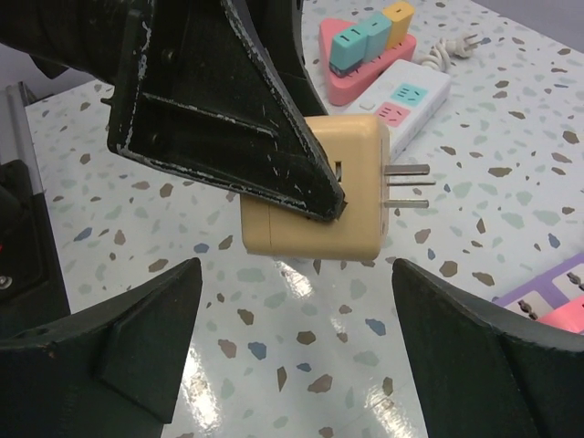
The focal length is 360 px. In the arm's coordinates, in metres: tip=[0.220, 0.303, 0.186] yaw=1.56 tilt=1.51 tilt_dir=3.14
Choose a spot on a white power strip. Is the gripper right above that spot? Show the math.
White power strip: at (415, 95)
Where the gripper would land: (295, 267)
Offset right in the image: about 0.126 m
Offset up in the image: about 0.298 m
Image right, in the arm's axes = (cos(yaw), sin(yaw)) = (cos(1.56), sin(1.56)) = (0.011, 1.000)
Image up, in the arm's axes = (-sin(yaw), cos(yaw)) = (-1.000, 0.011)
Move = offset right * image right + offset up * image up = 0.126 * (0.011, 1.000) + 0.298 * (-1.000, 0.011) = (-0.297, 0.129) m
New position = tip + move = (0.220, 0.303) + (-0.297, 0.129) = (-0.077, 0.432) m
Distance to move = sqrt((-0.297)^2 + 0.129^2) = 0.324 m
Lined up (within 0.02 m)? 0.324 >= 0.02, so no
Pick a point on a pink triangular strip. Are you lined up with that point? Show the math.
Pink triangular strip: at (359, 85)
Where the gripper would land: (295, 267)
Offset right in the image: about 0.063 m
Offset up in the image: about 0.337 m
Image right, in the arm's axes = (cos(yaw), sin(yaw)) = (cos(1.56), sin(1.56)) = (0.011, 1.000)
Image up, in the arm's axes = (-sin(yaw), cos(yaw)) = (-1.000, 0.011)
Move = offset right * image right + offset up * image up = 0.063 * (0.011, 1.000) + 0.337 * (-1.000, 0.011) = (-0.336, 0.067) m
New position = tip + move = (0.220, 0.303) + (-0.336, 0.067) = (-0.116, 0.370) m
Distance to move = sqrt((-0.336)^2 + 0.067^2) = 0.343 m
Lined up (within 0.02 m)? 0.343 >= 0.02, so no
